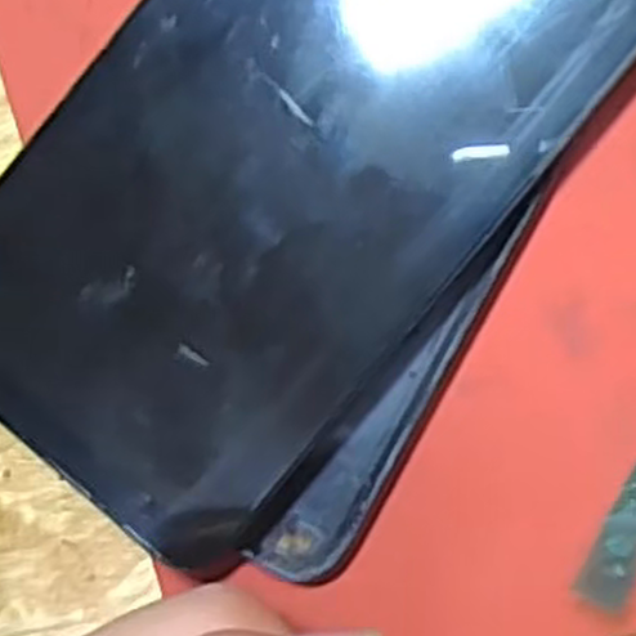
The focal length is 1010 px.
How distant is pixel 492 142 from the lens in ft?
0.555

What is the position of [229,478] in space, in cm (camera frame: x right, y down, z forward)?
(-1.5, 2.8, 18.4)

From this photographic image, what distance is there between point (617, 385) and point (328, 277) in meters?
0.056

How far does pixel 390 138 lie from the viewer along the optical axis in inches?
6.82

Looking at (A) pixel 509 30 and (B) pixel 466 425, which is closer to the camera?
(A) pixel 509 30

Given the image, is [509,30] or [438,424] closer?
[509,30]

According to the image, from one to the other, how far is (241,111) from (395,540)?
8.3cm

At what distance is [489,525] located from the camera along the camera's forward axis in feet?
0.619

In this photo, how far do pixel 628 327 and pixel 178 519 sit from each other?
0.087 metres

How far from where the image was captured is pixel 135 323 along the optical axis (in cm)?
18.4

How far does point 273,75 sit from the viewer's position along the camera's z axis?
175 mm

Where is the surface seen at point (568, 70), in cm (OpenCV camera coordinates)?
(4.2, -4.2, 16.5)

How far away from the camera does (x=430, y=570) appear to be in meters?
0.191

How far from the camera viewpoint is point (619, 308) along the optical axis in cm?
18.1

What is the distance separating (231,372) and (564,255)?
6.3cm

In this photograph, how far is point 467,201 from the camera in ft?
0.563

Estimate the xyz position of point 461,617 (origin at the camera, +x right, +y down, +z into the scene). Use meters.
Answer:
(0.027, 0.055, 0.191)

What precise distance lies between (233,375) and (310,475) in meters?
0.027

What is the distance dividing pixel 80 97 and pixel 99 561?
0.300 feet

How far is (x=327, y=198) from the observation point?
177 millimetres
